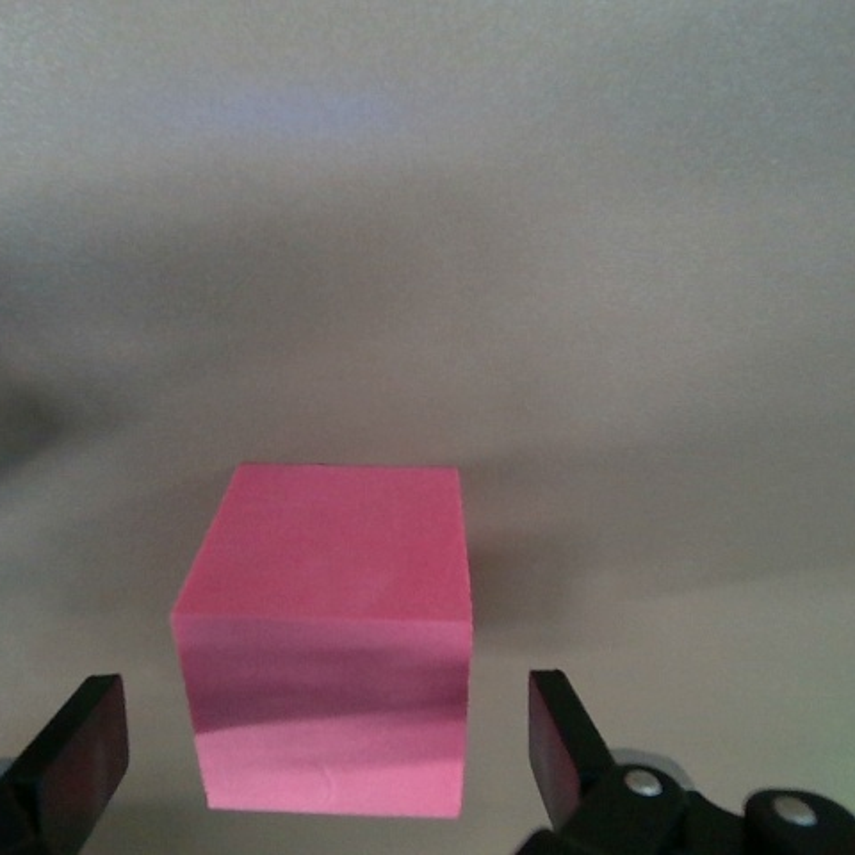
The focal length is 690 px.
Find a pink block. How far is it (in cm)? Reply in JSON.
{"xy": [325, 618], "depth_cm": 13.0}
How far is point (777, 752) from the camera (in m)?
0.222
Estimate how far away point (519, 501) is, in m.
0.184
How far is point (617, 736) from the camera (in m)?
0.224
